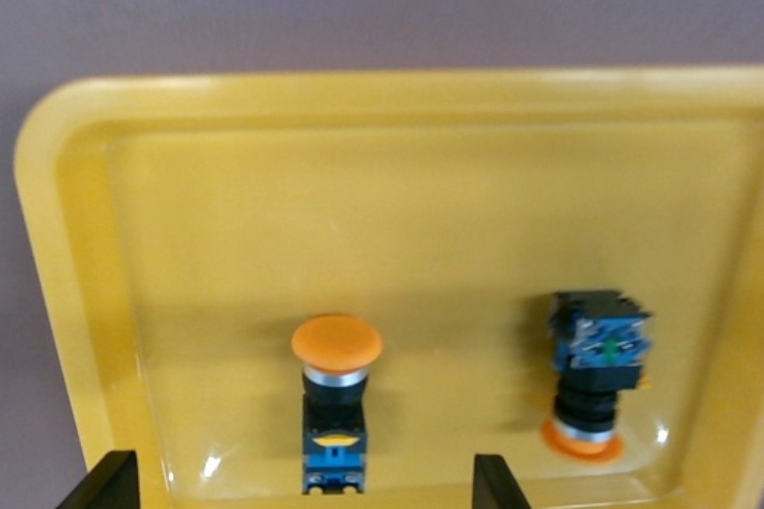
Input: how far should the hand go to the side and up or down to be in front of the yellow button at (332, 343)
Tell me briefly.
Output: Move 0.2 inches to the right and 0.6 inches up.
Input: The yellow button at (332, 343) — depth? Tell me briefly.
Output: I'd say 9.7 inches.
